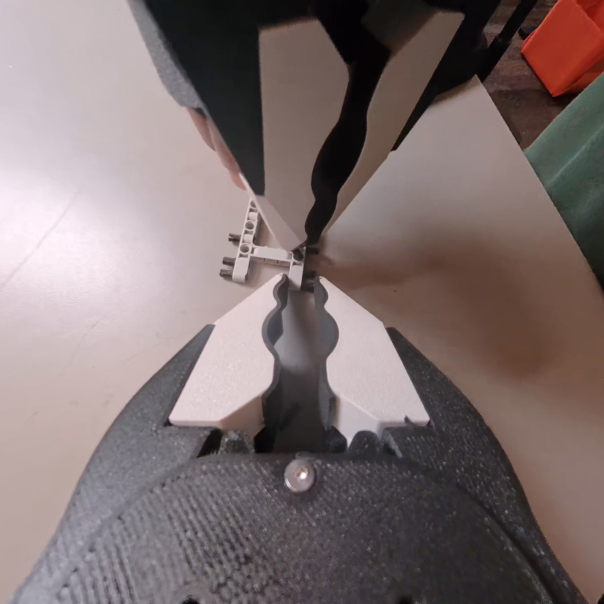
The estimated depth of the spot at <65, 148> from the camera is 166 mm.
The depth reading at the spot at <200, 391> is 71 mm.
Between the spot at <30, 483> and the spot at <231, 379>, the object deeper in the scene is the spot at <30, 483>.
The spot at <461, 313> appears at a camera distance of 167 mm.
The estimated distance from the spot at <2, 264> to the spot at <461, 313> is 272 mm.
